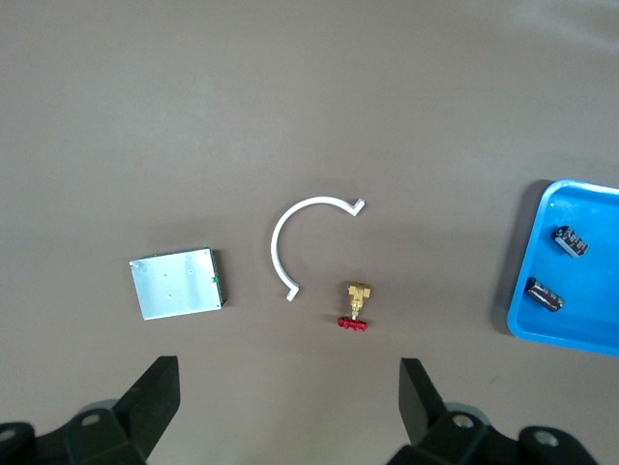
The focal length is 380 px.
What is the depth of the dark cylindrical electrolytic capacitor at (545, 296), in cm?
62.4
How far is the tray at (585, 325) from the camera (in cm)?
61.1
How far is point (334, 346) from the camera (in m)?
0.645
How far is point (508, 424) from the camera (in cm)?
66.8
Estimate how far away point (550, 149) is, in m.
0.589
